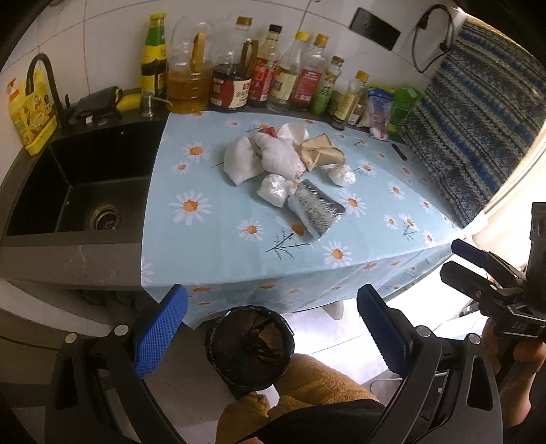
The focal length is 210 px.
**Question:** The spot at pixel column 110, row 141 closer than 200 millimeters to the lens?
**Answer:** No.

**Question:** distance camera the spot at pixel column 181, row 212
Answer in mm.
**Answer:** 300 millimeters.

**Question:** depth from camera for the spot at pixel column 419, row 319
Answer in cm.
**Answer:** 126.0 centimeters.

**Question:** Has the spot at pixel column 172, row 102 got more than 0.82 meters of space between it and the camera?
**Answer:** No.

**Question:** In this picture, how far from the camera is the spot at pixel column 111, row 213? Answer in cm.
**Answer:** 46.0 centimeters.

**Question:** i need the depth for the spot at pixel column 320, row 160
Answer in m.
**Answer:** 0.375 meters.

